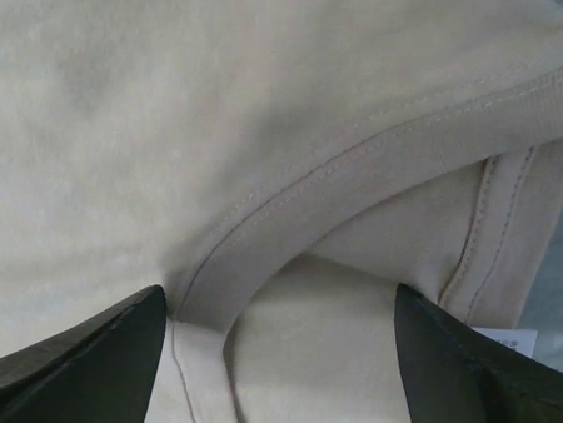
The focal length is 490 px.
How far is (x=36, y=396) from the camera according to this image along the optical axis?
77 millimetres

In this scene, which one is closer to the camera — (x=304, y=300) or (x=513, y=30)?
(x=513, y=30)

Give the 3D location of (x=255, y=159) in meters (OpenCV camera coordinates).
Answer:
(-0.007, -0.014, 0.140)

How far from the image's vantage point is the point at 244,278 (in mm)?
151

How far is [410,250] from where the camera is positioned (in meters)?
0.138

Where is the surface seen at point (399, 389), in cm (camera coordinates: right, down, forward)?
(3.9, 5.9, 15.8)

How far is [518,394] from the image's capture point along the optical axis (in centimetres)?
6.9

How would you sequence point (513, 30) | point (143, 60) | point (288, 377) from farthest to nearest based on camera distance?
point (288, 377)
point (143, 60)
point (513, 30)

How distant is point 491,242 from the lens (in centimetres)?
13.3

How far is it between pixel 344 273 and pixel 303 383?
45 millimetres

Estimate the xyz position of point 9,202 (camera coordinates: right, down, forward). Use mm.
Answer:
(-89, -3, 163)

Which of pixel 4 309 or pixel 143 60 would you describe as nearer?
pixel 143 60

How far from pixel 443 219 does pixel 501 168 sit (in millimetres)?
20

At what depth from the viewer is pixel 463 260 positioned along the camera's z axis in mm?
136

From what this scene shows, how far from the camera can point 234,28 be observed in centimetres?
13.1

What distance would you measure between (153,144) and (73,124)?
0.085 feet

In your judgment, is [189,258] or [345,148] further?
[189,258]

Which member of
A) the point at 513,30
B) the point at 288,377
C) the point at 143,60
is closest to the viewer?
the point at 513,30

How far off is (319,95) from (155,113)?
0.157 feet

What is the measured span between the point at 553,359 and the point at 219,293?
106 mm

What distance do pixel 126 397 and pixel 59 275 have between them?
0.070 metres

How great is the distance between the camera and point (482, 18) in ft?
0.380

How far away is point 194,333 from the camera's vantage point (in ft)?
0.538
